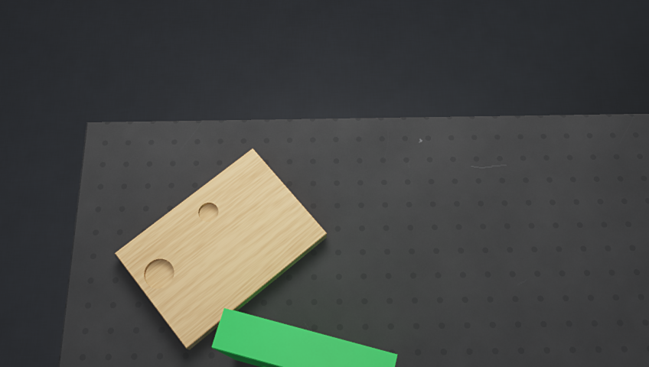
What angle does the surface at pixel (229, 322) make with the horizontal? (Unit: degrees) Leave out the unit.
0
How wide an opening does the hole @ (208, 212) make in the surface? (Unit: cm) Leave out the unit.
1.4
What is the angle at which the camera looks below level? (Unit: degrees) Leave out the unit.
71
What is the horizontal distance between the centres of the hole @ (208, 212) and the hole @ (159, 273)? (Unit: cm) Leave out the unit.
5.5
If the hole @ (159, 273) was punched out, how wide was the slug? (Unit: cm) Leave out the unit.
2.1
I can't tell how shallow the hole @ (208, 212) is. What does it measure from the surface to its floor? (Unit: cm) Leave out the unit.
0.4
